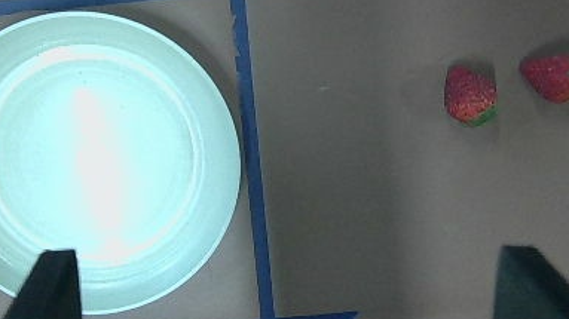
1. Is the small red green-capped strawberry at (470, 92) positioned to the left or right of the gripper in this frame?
Right
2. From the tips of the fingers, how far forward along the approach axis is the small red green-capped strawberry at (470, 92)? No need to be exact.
About 11 inches
